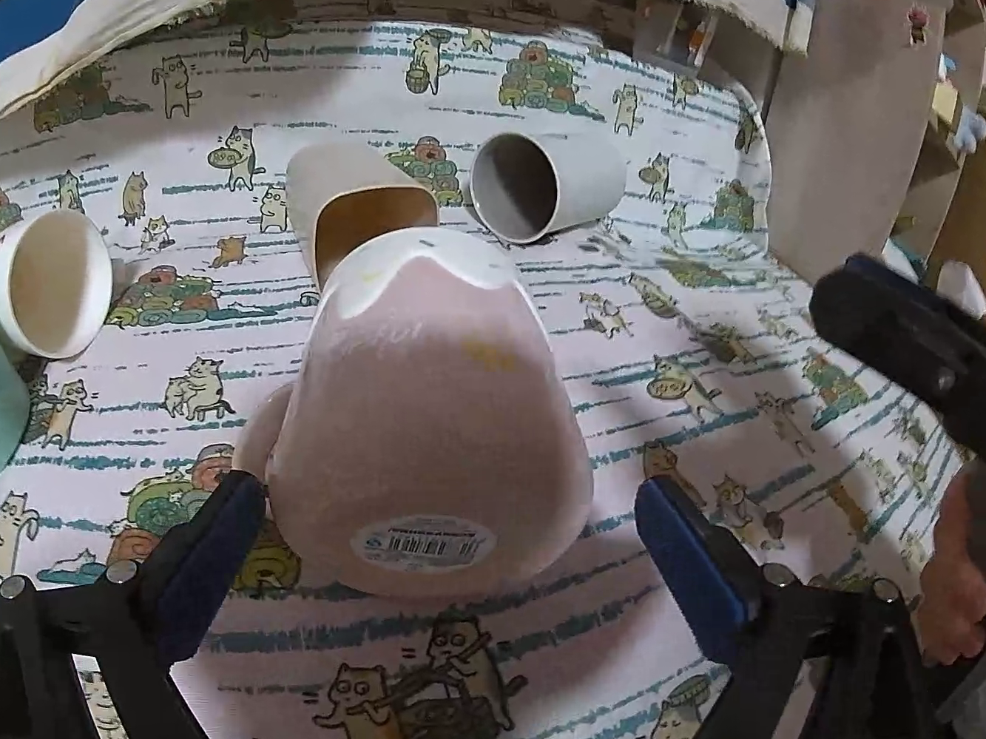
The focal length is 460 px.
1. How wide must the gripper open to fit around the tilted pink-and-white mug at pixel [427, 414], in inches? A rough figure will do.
around 3 inches
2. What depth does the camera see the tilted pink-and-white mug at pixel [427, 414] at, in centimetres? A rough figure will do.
around 9 centimetres
